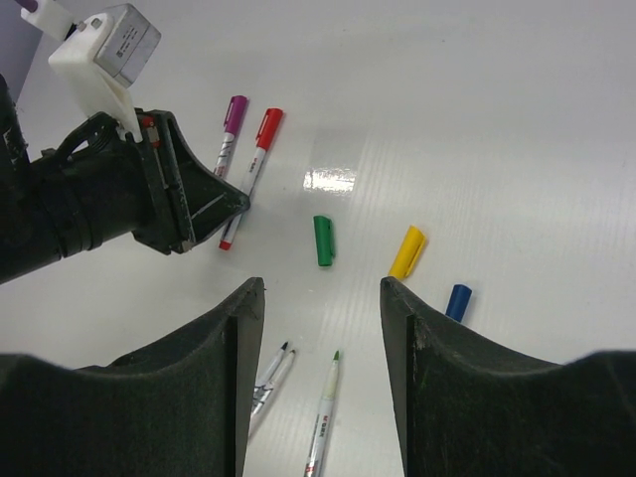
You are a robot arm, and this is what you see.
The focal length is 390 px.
Input: The spot at x=140, y=259 and the spot at x=192, y=160: which one is nearer to the camera?
Output: the spot at x=192, y=160
Input: For the spot at x=439, y=65 and the spot at x=39, y=140, whose distance to the camera is larger?
Output: the spot at x=39, y=140
Input: What distance separates the spot at x=439, y=65 from the spot at x=192, y=160?
Output: 211 mm
Input: Which object, the spot at x=220, y=74 or the spot at x=148, y=37, has more distance to the camera?
Output: the spot at x=220, y=74
Input: Work out how far the spot at x=140, y=259 is from the spot at x=148, y=156.
Output: 194 mm
Input: how about the spot at x=148, y=156, is it farther than 100 mm from the camera
(Y/N)
Output: Y
Input: how far is it the spot at x=39, y=140 to the spot at x=220, y=74
Output: 314 mm
